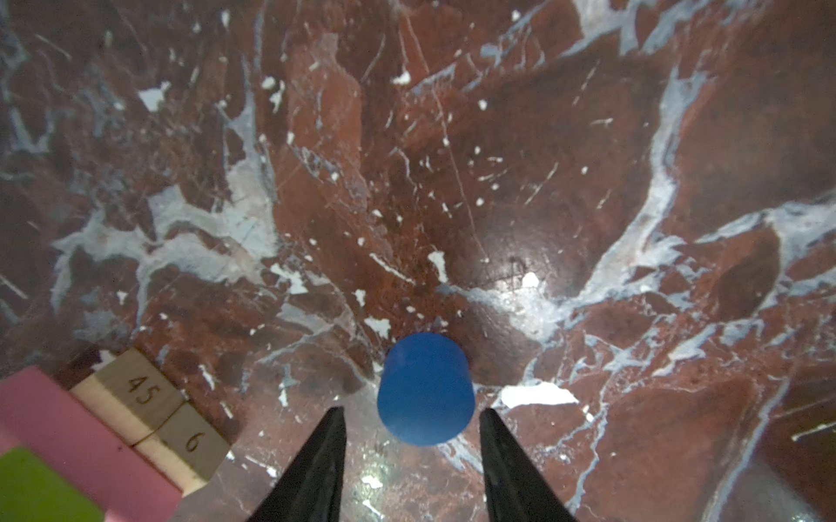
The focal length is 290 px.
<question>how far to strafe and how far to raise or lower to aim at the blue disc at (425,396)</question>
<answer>Shift it 3 millimeters right and 14 millimeters up.</answer>
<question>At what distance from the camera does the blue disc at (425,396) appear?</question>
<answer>88 millimeters.</answer>
